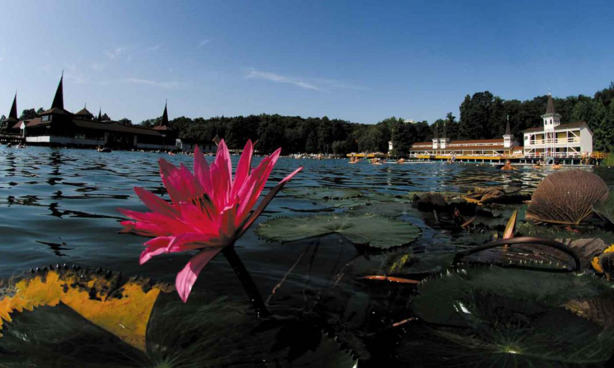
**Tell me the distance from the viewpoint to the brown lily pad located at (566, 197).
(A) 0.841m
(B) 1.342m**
(A) 0.841m

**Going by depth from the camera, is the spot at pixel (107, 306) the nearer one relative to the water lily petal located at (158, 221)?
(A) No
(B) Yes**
(A) No

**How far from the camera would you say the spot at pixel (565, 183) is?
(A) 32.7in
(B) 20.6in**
(A) 32.7in

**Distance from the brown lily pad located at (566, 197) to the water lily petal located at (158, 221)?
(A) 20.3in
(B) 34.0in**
(B) 34.0in

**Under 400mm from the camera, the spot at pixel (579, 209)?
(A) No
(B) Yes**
(A) No

